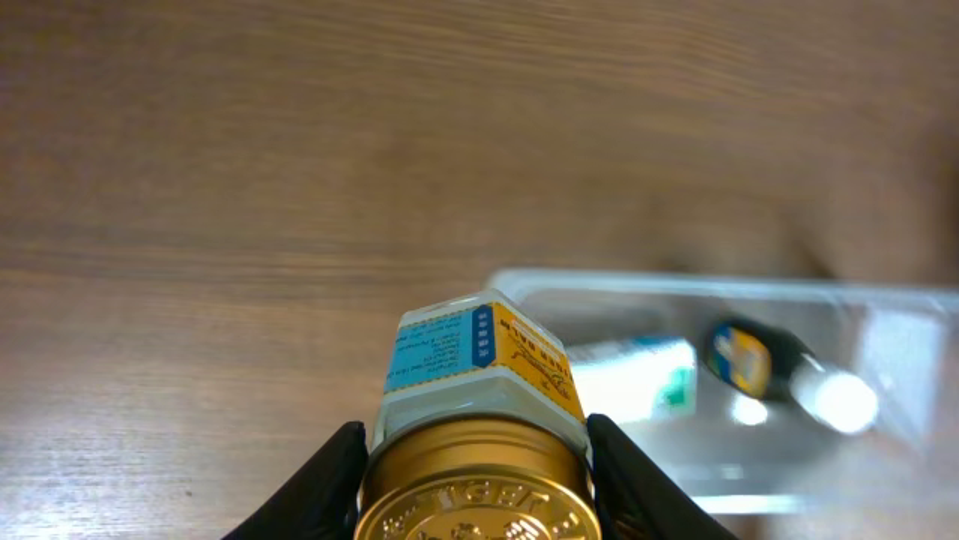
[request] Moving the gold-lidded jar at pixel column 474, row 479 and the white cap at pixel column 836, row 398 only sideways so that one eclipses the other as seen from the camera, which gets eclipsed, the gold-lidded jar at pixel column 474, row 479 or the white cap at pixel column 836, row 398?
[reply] the white cap
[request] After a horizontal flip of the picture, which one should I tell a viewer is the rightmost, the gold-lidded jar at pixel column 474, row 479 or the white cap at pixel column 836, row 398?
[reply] the gold-lidded jar
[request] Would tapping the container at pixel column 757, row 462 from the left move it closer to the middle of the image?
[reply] no
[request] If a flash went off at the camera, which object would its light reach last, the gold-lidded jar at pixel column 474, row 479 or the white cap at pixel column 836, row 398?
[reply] the white cap
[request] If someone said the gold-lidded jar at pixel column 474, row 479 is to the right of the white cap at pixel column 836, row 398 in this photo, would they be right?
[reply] no
